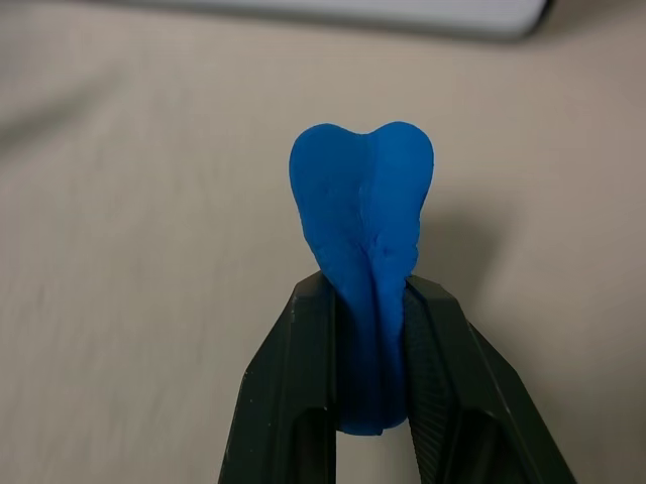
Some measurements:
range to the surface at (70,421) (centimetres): 12.0
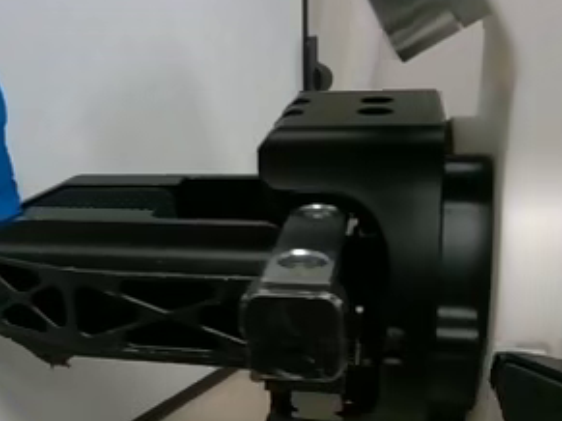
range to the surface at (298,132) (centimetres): 12.3
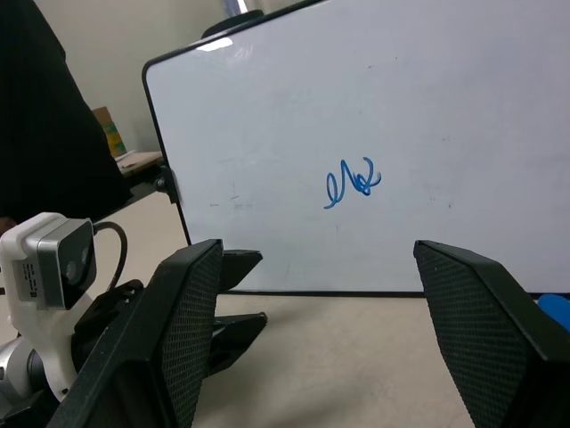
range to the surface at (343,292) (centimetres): 27.7
